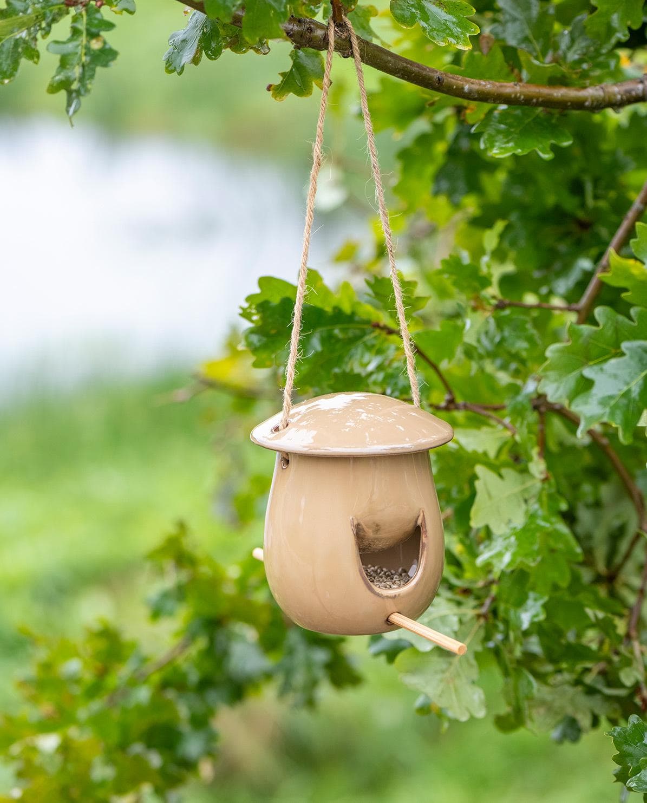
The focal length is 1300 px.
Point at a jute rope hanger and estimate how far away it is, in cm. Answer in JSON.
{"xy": [311, 220], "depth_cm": 91.0}
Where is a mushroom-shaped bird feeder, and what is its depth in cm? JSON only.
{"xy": [352, 474], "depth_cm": 92.4}
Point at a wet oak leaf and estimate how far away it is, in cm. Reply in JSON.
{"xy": [522, 132], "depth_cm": 104.2}
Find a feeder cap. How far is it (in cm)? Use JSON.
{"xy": [354, 428], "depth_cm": 89.6}
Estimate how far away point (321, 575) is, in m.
0.922
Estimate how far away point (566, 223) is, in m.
1.300
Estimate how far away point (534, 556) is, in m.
1.042
